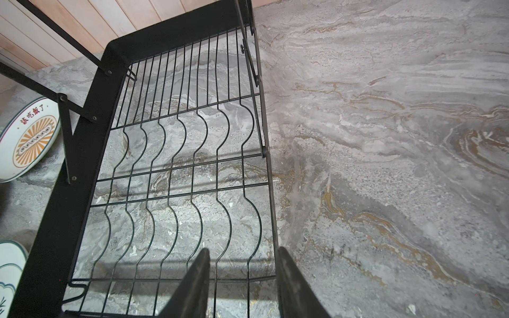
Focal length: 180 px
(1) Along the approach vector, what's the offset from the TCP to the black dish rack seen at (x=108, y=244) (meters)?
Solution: 0.124 meters.
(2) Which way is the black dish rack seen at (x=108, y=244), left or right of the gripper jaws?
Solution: Left.
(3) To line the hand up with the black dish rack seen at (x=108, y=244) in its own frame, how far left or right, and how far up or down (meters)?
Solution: 0.198 meters to the left, then 0.144 meters down.
